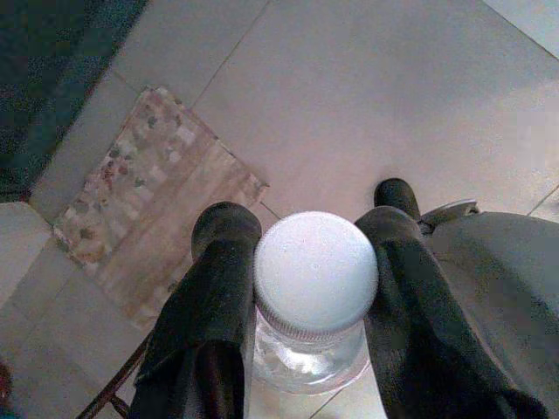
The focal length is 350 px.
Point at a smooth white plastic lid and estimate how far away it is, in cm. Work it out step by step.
Pixel: (315, 265)
Opposite edges: (316, 212), (316, 336)
Size in pixels = 336 − 212 = 124 px
Physical size ≈ 2.8 cm
Depth = focal length × physical size ÷ size in pixels = 350 × 2.8 ÷ 124 = 7.9 cm
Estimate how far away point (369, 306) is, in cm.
7.5
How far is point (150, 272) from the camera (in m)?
0.723
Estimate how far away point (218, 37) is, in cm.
64.4
